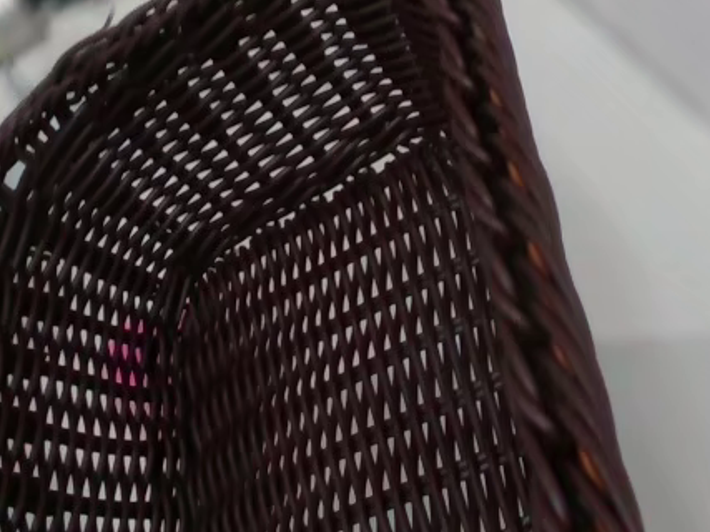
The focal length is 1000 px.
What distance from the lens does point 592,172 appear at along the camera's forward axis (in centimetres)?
55.6

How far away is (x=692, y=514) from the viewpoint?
0.408m

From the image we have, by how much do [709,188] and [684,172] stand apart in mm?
18

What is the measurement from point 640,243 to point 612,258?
0.057 ft

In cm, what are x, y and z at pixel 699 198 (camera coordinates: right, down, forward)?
(17.8, -3.5, 52.5)

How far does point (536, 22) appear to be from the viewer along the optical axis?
67.1cm

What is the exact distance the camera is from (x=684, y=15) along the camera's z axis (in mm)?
529

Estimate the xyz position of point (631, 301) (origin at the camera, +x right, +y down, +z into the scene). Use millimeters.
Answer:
(132, 17, 487)

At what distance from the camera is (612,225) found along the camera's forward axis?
525mm

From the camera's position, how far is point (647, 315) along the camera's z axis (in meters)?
0.481

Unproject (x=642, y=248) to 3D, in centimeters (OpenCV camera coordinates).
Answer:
(14.4, -0.9, 51.0)

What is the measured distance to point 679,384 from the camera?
45.0 centimetres

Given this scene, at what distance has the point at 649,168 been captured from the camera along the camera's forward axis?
549 millimetres

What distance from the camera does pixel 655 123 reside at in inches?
22.59
